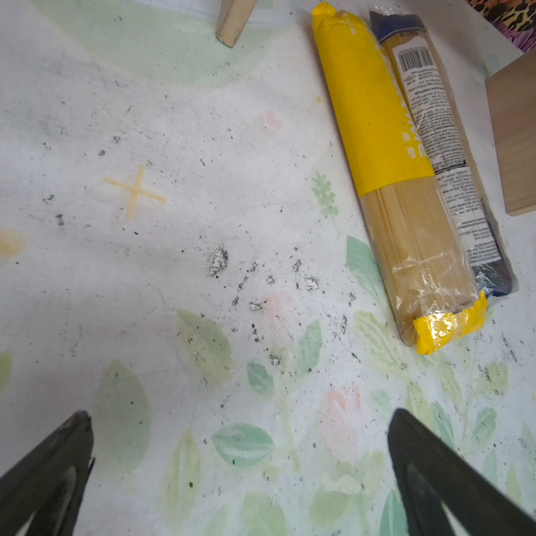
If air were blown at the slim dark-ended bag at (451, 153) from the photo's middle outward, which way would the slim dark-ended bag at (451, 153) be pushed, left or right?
right
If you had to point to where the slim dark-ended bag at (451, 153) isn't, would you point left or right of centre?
left
